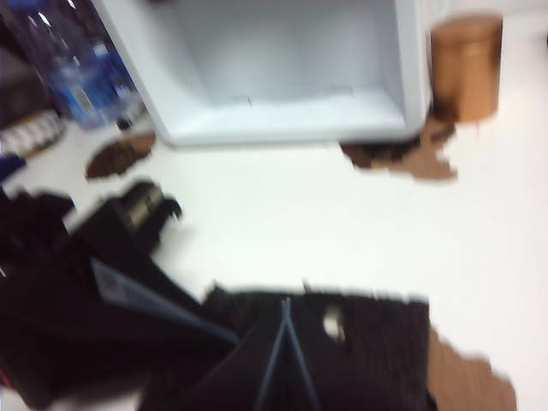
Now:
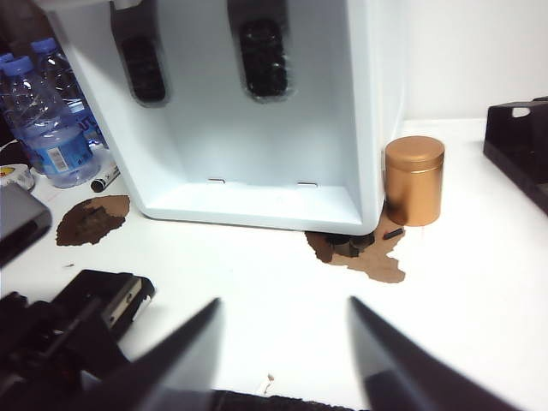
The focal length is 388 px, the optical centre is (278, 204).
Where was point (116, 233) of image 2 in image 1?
[143, 165]
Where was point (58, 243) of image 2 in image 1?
[87, 179]
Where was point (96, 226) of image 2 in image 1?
[123, 160]
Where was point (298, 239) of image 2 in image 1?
[332, 150]
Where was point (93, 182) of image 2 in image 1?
[119, 119]
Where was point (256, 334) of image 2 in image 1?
[288, 242]
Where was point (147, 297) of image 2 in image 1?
[173, 214]
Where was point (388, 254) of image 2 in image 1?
[436, 155]
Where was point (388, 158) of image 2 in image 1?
[435, 43]
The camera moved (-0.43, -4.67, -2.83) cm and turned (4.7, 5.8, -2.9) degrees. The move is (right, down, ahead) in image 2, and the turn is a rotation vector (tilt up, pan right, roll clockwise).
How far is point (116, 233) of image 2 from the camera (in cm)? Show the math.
In image 1: (143, 165)
Lens distortion: small
Corrected for the turn = (143, 165) rotated by (-4.7, -5.8, 2.9) degrees = (100, 188)
Disparity in y = 188 - 233 = -45 px
Pixels from centre = 188 - 204 = -16 px
Depth = (focal length * move down - pixels from centre * move ahead) / disparity = (388 * (-4.67) - (-16) * (-2.83)) / (-45) = (-1811.96 - 45.28) / (-45) = -1857.24 / (-45) = 41.3 cm
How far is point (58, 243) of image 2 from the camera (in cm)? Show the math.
In image 1: (87, 179)
Lens distortion: small
Corrected for the turn = (87, 179) rotated by (-4.7, -5.8, 2.9) degrees = (37, 199)
Disparity in y = 199 - 243 = -44 px
Pixels from centre = 199 - 204 = -5 px
Depth = (focal length * move down - pixels from centre * move ahead) / disparity = (388 * (-4.67) - (-5) * (-2.83)) / (-44) = (-1811.96 - 14.15) / (-44) = -1826.11 / (-44) = 41.5 cm
